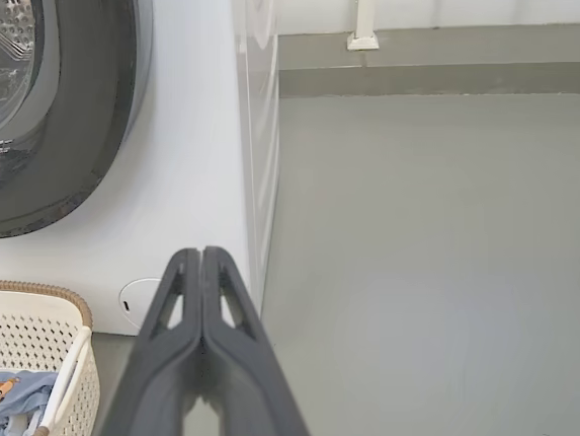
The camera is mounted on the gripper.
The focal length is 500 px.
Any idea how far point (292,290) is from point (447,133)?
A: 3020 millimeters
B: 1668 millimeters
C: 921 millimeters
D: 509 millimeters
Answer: D
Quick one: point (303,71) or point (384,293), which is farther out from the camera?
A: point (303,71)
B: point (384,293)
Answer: A
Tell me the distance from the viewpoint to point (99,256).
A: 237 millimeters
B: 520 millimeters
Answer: B
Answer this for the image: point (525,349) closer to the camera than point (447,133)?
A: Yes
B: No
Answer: A
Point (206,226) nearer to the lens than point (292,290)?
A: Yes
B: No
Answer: A
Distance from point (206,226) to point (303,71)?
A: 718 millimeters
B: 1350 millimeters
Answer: A
